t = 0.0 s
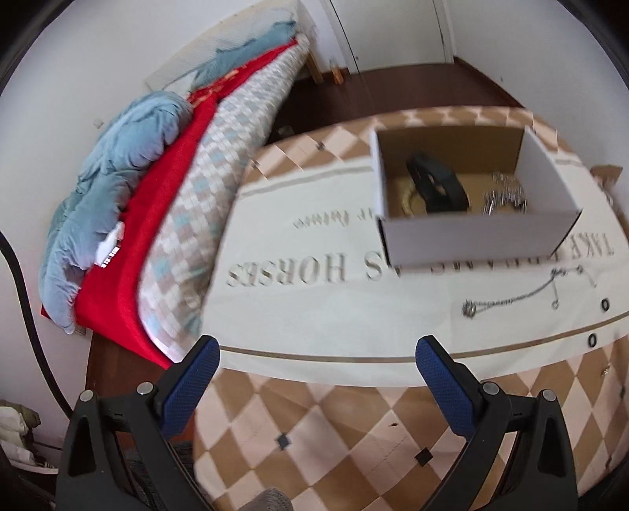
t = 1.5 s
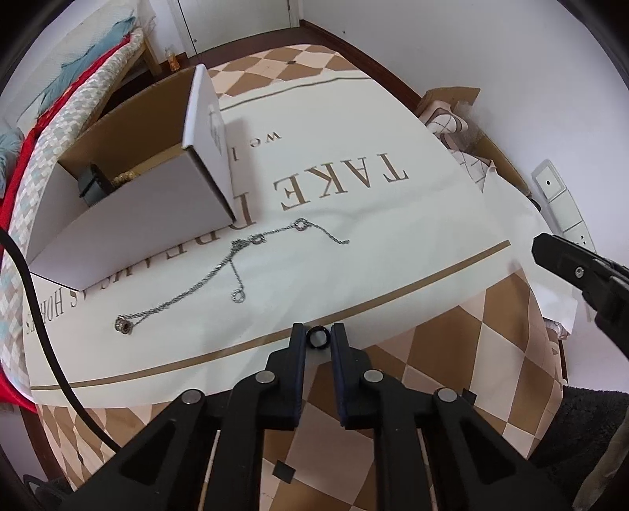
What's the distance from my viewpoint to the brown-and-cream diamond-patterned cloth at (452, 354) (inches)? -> Estimated at 4.8 inches.
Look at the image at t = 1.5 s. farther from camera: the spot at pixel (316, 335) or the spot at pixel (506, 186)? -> That's the spot at pixel (506, 186).
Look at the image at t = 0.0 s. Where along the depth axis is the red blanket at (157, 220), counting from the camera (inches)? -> Somewhere near 13.7 inches.
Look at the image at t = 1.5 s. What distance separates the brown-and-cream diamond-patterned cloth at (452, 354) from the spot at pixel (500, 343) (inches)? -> Straight line: 1.6 inches.
